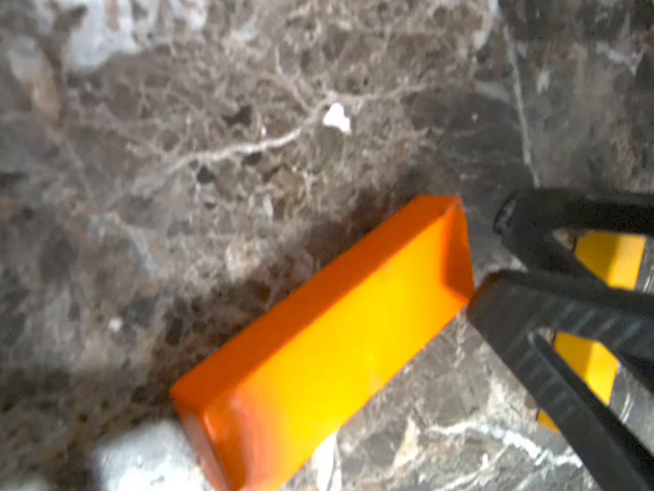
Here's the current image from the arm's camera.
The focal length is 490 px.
From the camera's point of view, is the point at (248, 12) or the point at (399, 84) farther away?
Answer: point at (399, 84)
From the camera's point of view, is the point at (396, 466) or the point at (359, 328) farther away?
Answer: point at (396, 466)
From the camera's point of view, is the point at (82, 366) or the point at (444, 358) farther away?
Answer: point at (444, 358)
What is the distance between the camera and the point at (216, 197), in centimetres? Just the number.
Answer: 10.2
